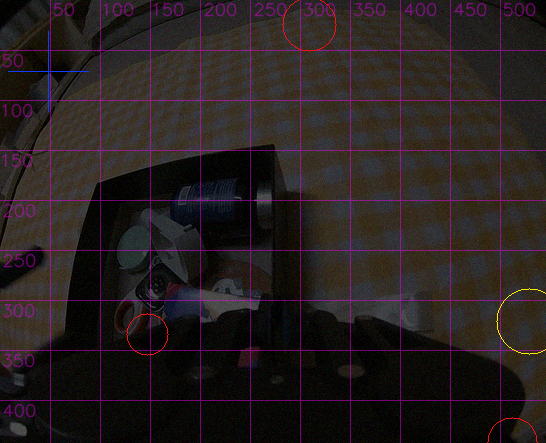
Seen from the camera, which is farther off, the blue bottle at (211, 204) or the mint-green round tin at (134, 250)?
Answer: the mint-green round tin
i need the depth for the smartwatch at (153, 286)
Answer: approximately 21.5 cm
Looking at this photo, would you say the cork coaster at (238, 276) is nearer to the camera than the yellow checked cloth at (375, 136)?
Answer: yes
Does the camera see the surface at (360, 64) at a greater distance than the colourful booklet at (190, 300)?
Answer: yes
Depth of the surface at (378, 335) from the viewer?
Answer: approximately 7.2 cm
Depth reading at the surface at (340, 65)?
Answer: approximately 30.3 cm
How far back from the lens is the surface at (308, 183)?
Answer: approximately 24.3 cm
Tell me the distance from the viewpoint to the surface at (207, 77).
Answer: approximately 36.0 cm
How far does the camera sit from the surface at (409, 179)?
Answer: approximately 22.4 cm
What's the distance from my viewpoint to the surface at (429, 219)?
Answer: approximately 20.6 cm
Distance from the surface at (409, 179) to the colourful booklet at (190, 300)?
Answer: approximately 22.9 cm
